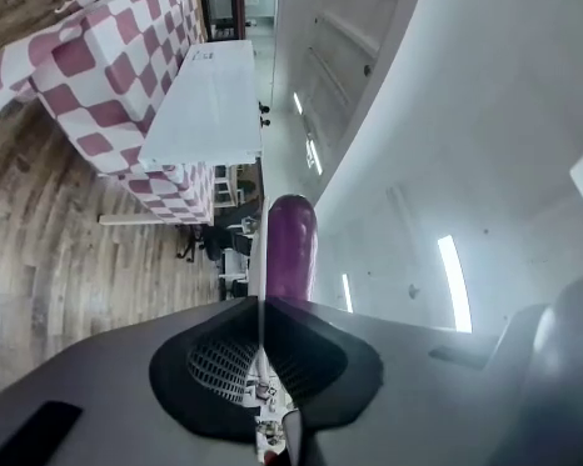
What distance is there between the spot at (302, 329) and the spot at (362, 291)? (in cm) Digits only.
501.7

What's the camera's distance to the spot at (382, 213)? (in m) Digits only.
3.729

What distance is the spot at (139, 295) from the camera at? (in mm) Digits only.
1278

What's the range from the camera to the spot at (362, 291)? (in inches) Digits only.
180.5

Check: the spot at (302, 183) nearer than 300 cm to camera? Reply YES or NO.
NO

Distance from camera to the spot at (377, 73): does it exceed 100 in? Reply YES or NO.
NO

